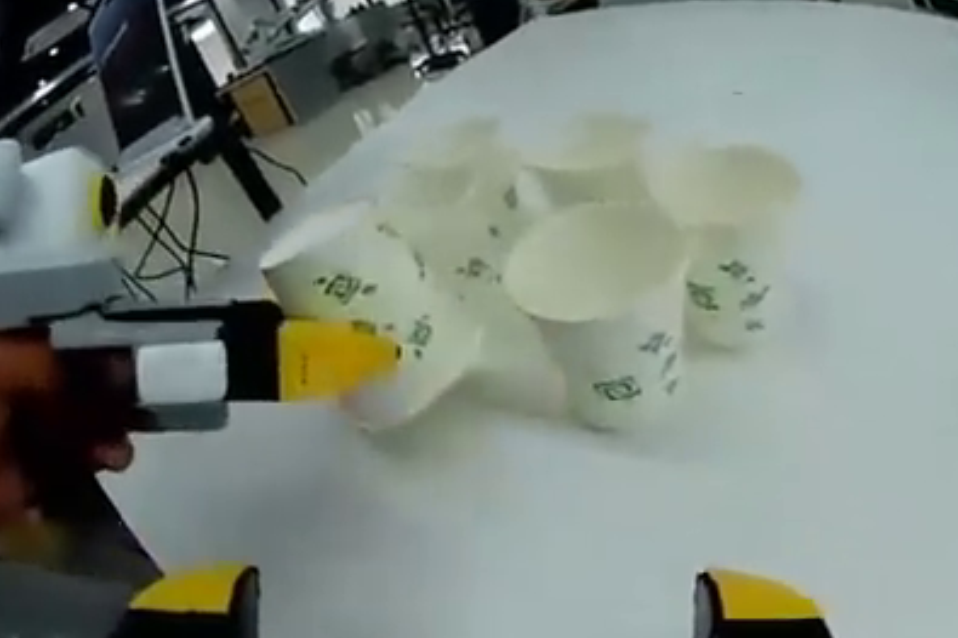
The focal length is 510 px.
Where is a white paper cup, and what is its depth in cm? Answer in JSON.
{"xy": [597, 270], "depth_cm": 19.7}
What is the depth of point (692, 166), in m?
0.220
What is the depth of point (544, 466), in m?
0.225
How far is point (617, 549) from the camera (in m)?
0.184
